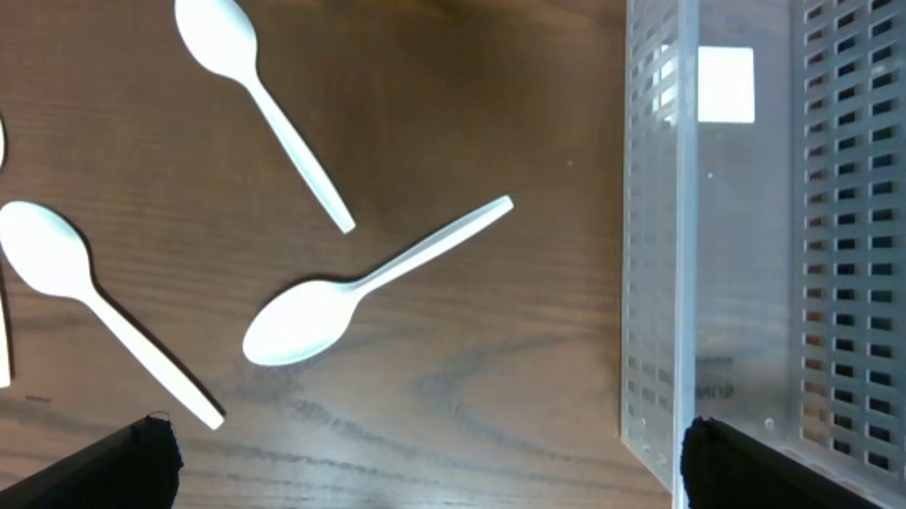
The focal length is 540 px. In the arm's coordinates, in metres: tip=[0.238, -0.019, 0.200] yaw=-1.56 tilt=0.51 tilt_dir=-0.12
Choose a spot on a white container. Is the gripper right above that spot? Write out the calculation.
White container: pixel (788, 182)
Spot straight below the gripper: (395, 334)
Offset right in the image ≈ 0.234 m
Offset up in the image ≈ 0.092 m
Image right, in the arm's axes = (cos(yaw), sin(yaw)) = (cos(-1.56), sin(-1.56)) = (0.011, -1.000)
Image up, in the arm's axes = (-sin(yaw), cos(yaw)) = (1.000, 0.011)
Move = offset right · image right + offset up · image up = 0.234 · (0.011, -1.000) + 0.092 · (1.000, 0.011) = (0.095, -0.233) m
Target = tip + move = (0.238, -0.019) + (0.095, -0.233) = (0.333, -0.252) m
Length of the move = √(0.095² + (-0.233)²) = 0.252 m
Lined up (within 0.02 m)? 0.252 ≥ 0.02, so no
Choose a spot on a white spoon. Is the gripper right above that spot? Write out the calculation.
White spoon: pixel (45, 248)
Spot straight below the gripper: (395, 334)
Offset right in the image ≈ -0.195 m
Offset up in the image ≈ 0.046 m
Image right, in the arm's axes = (cos(yaw), sin(yaw)) = (cos(-1.56), sin(-1.56)) = (0.011, -1.000)
Image up, in the arm's axes = (-sin(yaw), cos(yaw)) = (1.000, 0.011)
Move = offset right · image right + offset up · image up = -0.195 · (0.011, -1.000) + 0.046 · (1.000, 0.011) = (0.044, 0.196) m
Target = tip + move = (0.238, -0.019) + (0.044, 0.196) = (0.282, 0.177) m
Length of the move = √(0.044² + 0.196²) = 0.201 m
Lined up (within 0.02 m)? 0.201 ≥ 0.02, so no
